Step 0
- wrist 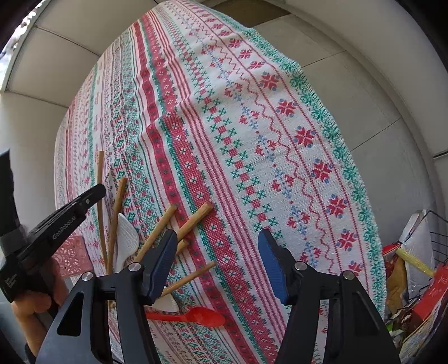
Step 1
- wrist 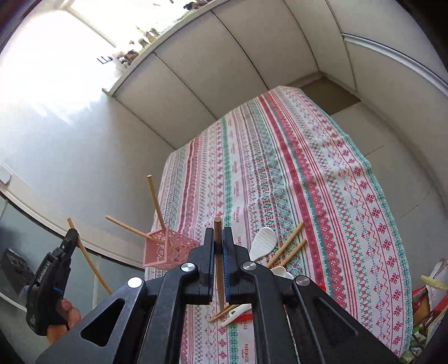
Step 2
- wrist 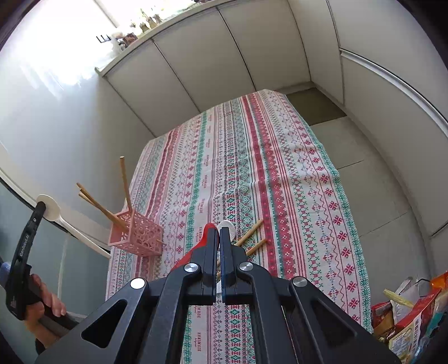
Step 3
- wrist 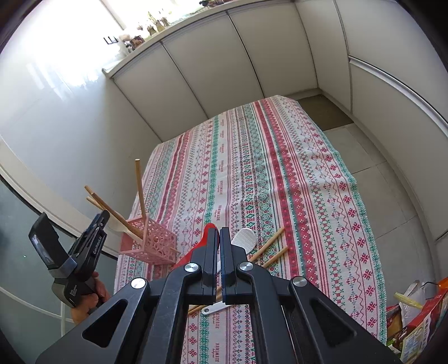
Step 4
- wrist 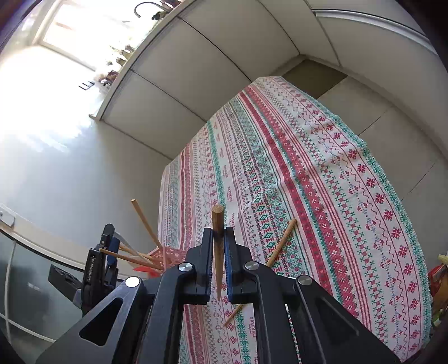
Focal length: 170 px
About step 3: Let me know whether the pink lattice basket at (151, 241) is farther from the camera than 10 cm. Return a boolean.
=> True
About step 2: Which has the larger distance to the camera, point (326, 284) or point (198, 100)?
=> Farther: point (198, 100)
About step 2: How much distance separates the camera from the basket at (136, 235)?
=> I'd say 29 cm.
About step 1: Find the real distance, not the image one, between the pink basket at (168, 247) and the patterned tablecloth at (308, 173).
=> The distance is about 31 cm.
